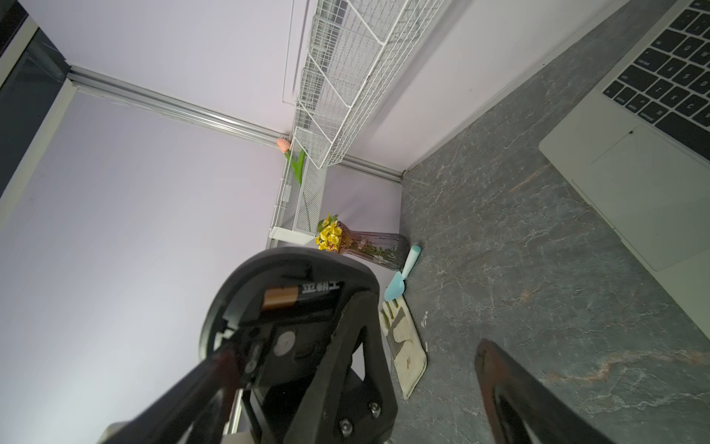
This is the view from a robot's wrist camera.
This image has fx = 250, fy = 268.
distance from camera to the point at <613, 409>? Give it in inches.
10.6
So how far is the point at <270, 189> from the point at <534, 318>? Give it in inches.
26.7
Work out how far the point at <534, 318> is from the camera's viewpoint. Give it in inches.
14.3
